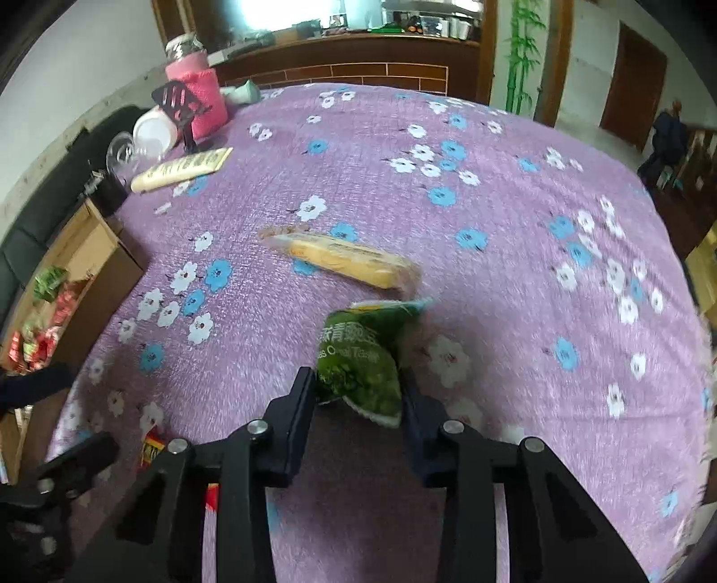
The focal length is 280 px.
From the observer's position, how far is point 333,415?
0.120 m

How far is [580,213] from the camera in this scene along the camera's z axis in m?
0.169

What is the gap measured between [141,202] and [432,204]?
1.072 ft

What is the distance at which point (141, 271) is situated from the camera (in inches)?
6.73

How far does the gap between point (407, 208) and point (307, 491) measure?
185 millimetres

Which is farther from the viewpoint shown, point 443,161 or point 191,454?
point 443,161

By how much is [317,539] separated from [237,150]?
357 millimetres

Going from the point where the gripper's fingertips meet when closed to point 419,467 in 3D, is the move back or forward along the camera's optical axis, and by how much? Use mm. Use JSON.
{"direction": "back", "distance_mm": 58}

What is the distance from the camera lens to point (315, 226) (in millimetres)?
186

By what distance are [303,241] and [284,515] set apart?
15.3 cm

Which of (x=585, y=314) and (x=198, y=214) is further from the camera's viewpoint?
(x=198, y=214)

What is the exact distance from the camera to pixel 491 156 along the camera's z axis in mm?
214

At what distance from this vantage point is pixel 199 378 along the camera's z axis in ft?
0.436

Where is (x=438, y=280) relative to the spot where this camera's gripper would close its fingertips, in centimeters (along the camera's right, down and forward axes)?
(4.7, -5.0, 2.5)

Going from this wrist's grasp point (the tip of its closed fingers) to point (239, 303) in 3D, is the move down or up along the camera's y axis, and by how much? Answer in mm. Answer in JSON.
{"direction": "up", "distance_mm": 36}

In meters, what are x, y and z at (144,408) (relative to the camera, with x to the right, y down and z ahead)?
(-0.129, 0.065, 0.123)

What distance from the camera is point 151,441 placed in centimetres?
10.9

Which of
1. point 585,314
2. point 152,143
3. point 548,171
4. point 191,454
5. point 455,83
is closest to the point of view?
point 191,454

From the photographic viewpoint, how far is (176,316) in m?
0.156

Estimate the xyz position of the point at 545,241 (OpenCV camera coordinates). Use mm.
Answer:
(137, -45, 161)

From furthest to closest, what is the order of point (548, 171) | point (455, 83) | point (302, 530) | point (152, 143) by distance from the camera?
point (455, 83), point (152, 143), point (548, 171), point (302, 530)

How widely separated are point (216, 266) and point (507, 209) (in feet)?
0.719

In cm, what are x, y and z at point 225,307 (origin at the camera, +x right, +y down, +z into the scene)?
(-7.9, 0.3, 15.6)

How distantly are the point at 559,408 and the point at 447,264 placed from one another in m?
0.106

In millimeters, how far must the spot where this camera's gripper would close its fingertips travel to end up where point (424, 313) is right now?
49

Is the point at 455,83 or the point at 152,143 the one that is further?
the point at 455,83

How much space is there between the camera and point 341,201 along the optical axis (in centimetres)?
19.7
